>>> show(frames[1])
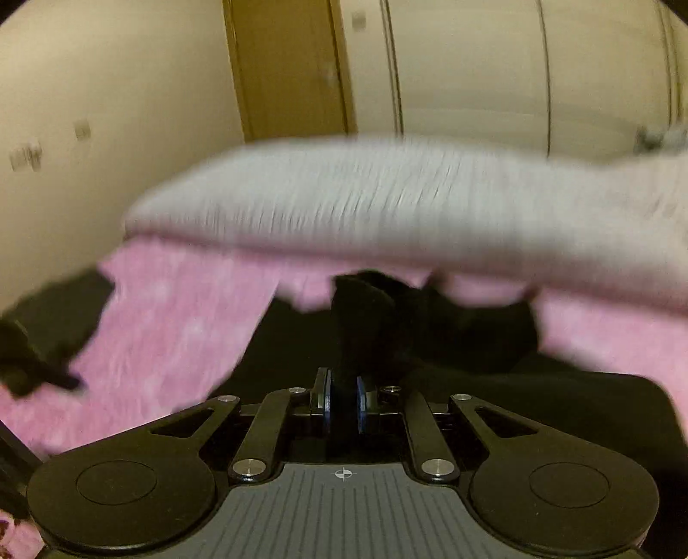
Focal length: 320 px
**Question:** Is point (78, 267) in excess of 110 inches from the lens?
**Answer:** no

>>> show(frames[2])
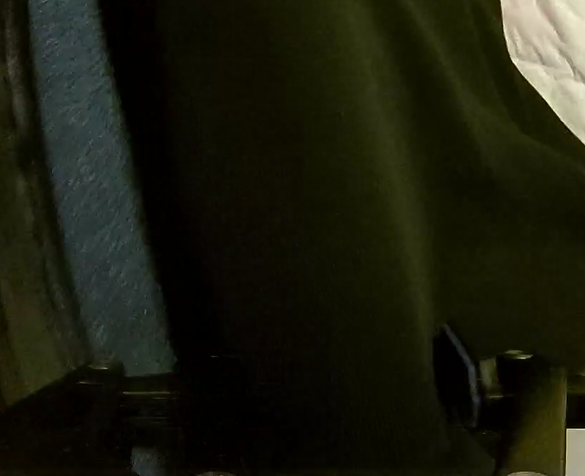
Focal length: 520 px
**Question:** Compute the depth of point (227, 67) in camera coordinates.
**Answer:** 3.8 inches

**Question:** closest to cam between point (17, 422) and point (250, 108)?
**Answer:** point (17, 422)

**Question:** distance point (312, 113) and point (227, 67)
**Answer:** 0.8 inches

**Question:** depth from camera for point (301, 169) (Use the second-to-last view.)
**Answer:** 23.4 inches

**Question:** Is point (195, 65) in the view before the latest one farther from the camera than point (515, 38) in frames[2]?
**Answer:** yes

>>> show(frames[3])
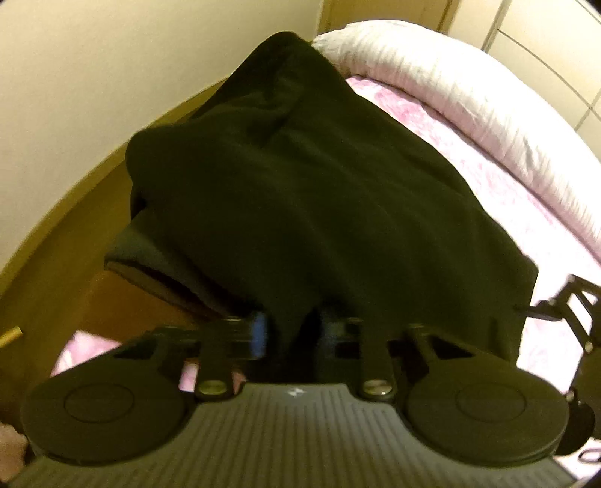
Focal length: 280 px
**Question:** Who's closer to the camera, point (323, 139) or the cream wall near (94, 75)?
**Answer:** point (323, 139)

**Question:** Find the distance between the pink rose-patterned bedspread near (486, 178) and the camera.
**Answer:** 17.7 inches

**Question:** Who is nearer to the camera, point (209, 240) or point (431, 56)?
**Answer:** point (209, 240)

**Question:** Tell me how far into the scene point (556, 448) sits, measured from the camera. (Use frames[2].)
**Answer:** 2.4 inches

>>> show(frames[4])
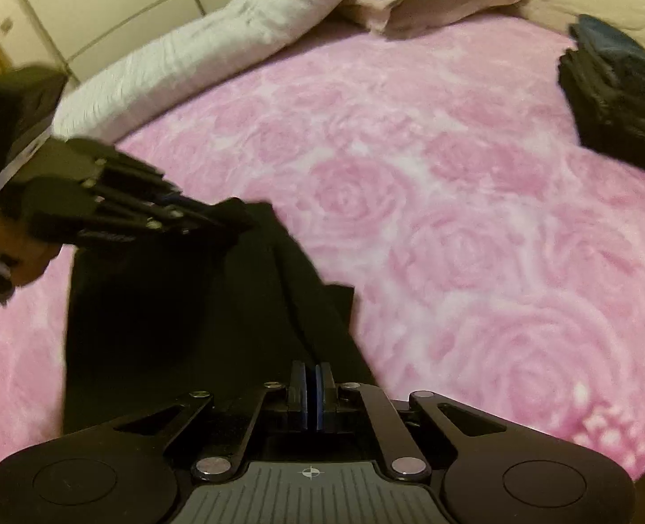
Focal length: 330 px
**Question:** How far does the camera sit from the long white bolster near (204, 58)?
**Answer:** 21.0 inches

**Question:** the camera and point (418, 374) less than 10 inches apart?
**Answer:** yes

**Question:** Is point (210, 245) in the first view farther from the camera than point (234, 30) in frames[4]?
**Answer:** yes

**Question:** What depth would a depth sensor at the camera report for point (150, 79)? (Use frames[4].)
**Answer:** 20.9 inches

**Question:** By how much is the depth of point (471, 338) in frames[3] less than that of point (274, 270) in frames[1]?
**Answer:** 11.7 inches

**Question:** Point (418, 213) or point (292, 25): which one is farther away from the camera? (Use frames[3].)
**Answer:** point (292, 25)

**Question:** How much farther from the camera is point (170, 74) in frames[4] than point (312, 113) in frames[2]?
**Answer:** 17.3 inches

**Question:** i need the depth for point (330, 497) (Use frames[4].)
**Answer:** 1.8 inches

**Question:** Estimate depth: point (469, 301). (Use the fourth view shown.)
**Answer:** 8.9 inches

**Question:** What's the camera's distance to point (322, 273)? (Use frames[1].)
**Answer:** 18.9 inches

